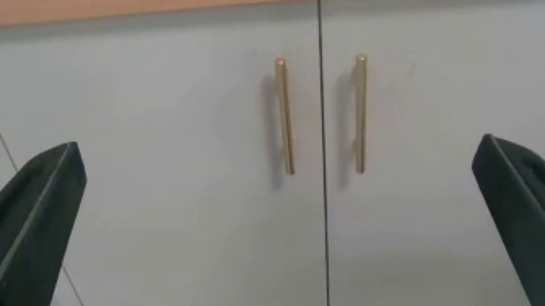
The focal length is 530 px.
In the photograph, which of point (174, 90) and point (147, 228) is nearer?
point (174, 90)

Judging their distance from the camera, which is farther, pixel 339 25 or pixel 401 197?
pixel 401 197

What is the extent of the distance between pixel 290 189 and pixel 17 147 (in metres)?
0.35

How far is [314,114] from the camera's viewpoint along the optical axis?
0.62m

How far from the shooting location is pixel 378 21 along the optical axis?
54.6 centimetres

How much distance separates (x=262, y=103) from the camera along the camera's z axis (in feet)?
2.00

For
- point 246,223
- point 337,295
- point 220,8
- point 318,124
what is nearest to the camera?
point 220,8

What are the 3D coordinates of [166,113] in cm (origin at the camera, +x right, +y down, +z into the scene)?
(-12.6, -4.7, 61.8)

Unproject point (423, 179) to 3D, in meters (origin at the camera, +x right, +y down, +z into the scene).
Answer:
(0.188, 0.034, 0.670)

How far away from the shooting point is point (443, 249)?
0.75 meters

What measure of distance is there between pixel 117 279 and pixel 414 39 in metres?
0.56

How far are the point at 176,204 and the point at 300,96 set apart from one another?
23.3 centimetres

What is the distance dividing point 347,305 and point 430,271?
0.466 ft

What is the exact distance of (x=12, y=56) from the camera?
0.58 metres

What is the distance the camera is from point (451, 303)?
81.8 cm

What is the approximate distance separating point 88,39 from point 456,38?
387 millimetres

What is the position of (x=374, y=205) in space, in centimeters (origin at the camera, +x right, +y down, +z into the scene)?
(13.3, 7.0, 69.9)

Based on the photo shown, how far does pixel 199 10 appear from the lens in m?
0.54

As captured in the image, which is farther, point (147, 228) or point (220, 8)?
point (147, 228)

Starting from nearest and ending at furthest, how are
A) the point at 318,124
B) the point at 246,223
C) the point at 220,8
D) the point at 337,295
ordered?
the point at 220,8, the point at 318,124, the point at 246,223, the point at 337,295

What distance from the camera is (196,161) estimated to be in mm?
660

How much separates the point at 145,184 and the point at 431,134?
1.193 feet

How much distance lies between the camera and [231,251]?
75.8cm
